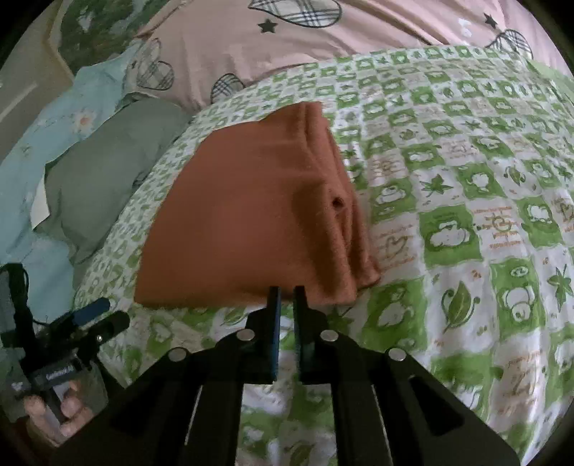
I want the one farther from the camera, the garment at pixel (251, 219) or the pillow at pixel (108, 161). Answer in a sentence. My answer is the pillow.
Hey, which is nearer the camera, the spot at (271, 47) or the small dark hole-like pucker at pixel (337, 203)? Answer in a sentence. The small dark hole-like pucker at pixel (337, 203) is closest.
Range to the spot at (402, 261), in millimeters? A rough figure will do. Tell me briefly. 123 millimeters or so.
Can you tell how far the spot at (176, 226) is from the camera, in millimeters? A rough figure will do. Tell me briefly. Somewhere near 209 millimeters.
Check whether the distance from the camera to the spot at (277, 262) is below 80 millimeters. No.
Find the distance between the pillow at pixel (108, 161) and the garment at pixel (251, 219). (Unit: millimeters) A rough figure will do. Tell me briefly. Somewhere around 537 millimeters.
